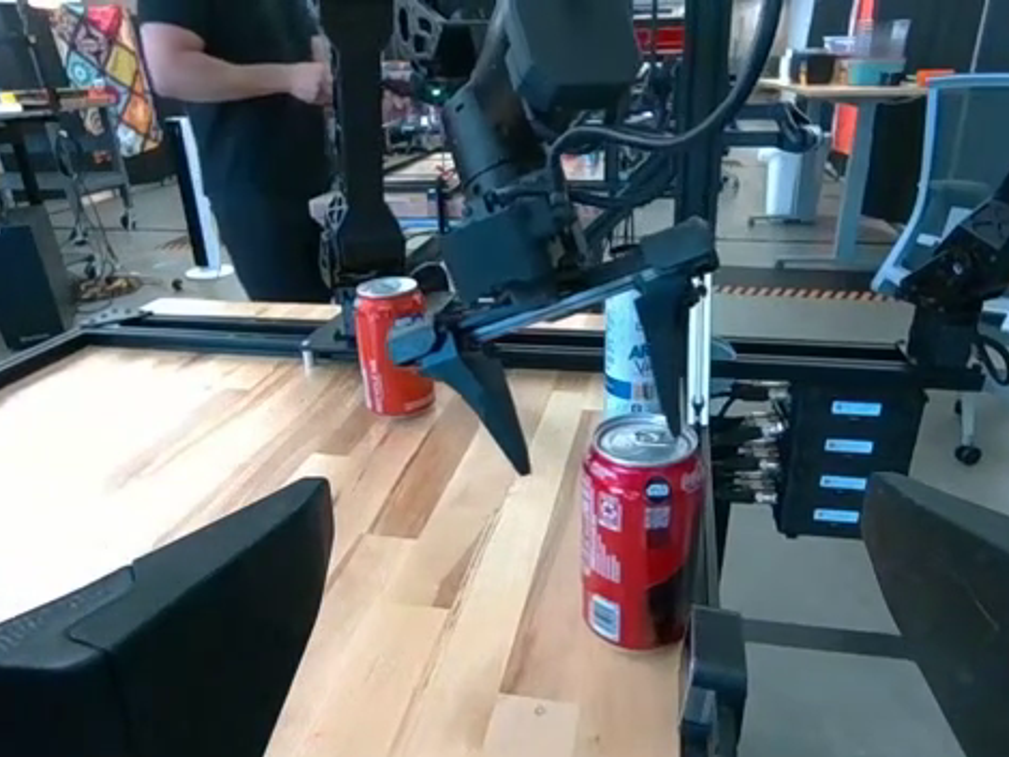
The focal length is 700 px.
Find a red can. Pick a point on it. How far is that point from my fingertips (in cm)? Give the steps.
Where the fingertips would meet: at (599, 513), depth ≈ 11.0 cm
Red can: at (642, 468), depth ≈ 34.6 cm
Ahead = object depth - fingertip depth = 34.6 - 11.0 = 23.6 cm
Right of the fingertips ≈ 4.4 cm
Down from the fingertips ≈ 1.9 cm
Straight-line distance = sqrt(ahead^2 + right^2 + down^2) = sqrt(23.6^2 + 4.4^2 + 1.9^2) = 24.1 cm
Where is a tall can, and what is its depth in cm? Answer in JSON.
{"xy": [632, 397], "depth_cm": 61.0}
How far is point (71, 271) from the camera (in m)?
4.096
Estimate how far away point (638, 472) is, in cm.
34.6
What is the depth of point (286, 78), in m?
1.278
